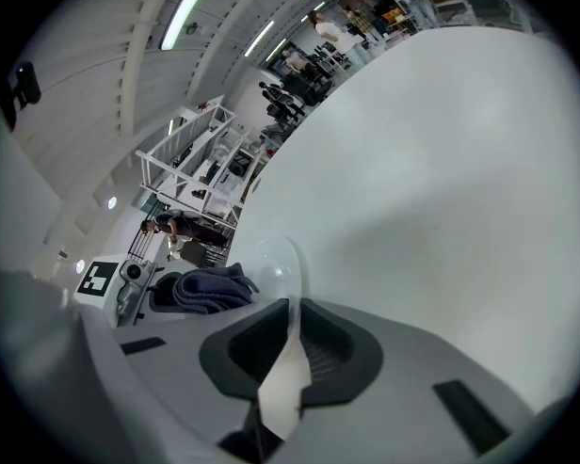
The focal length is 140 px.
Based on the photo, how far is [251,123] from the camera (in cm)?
526.1

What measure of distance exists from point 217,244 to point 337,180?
3.25 m

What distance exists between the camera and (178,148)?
1.87 metres

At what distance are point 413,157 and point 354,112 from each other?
0.17 metres

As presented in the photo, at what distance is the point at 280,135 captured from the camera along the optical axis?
9.276 feet

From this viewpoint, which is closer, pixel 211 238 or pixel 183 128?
pixel 183 128

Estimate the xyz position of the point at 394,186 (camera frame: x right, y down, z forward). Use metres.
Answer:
(0.089, -0.038, 0.101)

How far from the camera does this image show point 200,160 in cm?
204.3

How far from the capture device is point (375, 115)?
0.469 feet

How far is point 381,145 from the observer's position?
124 millimetres

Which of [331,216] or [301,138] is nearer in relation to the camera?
[331,216]

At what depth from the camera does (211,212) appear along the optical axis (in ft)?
6.83

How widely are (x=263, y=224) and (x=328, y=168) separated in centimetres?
17.3

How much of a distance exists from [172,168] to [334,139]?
195.7cm

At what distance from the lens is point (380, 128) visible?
0.13 meters

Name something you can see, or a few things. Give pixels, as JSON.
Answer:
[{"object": "plate", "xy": [276, 264]}]

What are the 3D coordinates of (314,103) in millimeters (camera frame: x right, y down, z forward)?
(478, -2630, 2253)

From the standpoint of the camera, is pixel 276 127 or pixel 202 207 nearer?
pixel 202 207
